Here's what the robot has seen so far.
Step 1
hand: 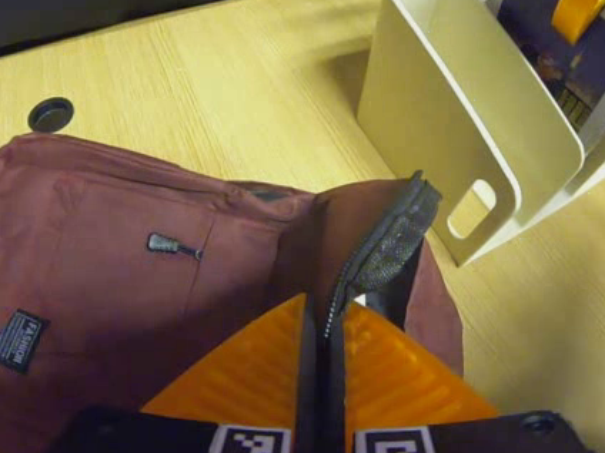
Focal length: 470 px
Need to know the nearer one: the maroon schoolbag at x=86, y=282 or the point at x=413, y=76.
the maroon schoolbag at x=86, y=282
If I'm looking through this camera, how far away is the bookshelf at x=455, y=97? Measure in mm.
319 millimeters
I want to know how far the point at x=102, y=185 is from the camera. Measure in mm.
314 millimeters
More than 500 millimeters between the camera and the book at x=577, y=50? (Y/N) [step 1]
N
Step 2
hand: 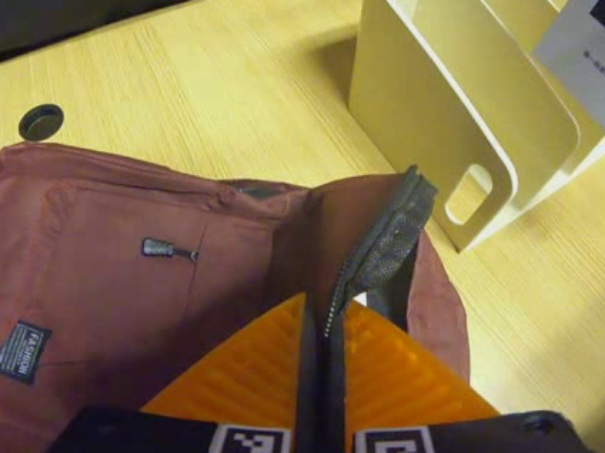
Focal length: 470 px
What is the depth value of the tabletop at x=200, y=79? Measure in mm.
498 millimeters
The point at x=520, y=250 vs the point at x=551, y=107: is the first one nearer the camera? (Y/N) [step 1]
N
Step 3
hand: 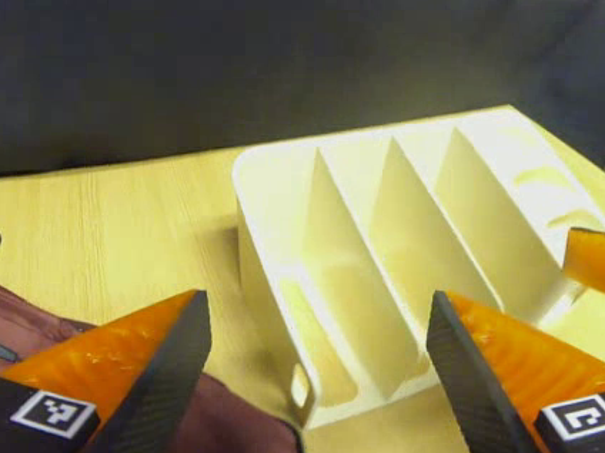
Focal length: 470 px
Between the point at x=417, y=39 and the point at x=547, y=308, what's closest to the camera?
the point at x=547, y=308
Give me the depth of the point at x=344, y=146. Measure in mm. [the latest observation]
438 millimeters
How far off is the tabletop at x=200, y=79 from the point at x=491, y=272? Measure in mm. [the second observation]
399 millimeters
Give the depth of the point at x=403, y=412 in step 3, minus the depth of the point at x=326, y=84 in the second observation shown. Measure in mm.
-84 millimeters
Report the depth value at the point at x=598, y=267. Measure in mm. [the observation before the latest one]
413 millimeters
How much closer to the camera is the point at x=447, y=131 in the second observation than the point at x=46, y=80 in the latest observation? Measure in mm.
128 millimeters
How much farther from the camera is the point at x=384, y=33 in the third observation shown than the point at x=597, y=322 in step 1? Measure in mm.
173 millimeters
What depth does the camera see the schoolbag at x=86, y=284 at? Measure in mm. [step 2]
286 millimeters
